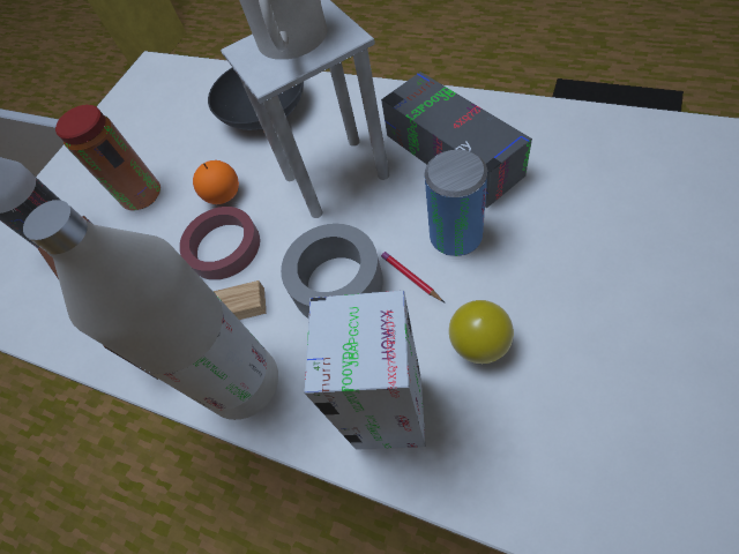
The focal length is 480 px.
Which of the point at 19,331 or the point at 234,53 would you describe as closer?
the point at 234,53

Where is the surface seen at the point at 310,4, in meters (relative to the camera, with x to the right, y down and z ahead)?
(-0.058, -0.268, 0.473)

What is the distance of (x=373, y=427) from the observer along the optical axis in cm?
41.8

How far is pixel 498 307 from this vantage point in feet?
1.618

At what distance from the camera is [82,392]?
1646 mm

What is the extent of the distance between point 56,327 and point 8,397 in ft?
4.556

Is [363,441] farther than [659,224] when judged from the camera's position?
No

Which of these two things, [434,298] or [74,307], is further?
[434,298]

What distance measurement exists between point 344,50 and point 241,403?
0.381 m

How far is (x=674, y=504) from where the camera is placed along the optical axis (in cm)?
43.2

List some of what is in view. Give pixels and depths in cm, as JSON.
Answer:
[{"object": "ball", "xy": [480, 331], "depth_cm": 47.5}, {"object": "box", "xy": [455, 126], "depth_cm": 61.4}, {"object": "bottle", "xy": [154, 311], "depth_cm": 34.0}]

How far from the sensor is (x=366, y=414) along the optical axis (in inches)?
15.00

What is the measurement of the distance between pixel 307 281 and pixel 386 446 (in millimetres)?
227

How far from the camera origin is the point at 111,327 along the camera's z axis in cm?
33.3

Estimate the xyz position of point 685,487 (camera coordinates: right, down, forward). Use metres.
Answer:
(0.286, 0.191, 0.438)

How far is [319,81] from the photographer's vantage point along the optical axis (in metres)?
0.810

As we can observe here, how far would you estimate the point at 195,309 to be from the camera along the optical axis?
0.378 metres

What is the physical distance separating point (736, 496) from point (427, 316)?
0.326 meters
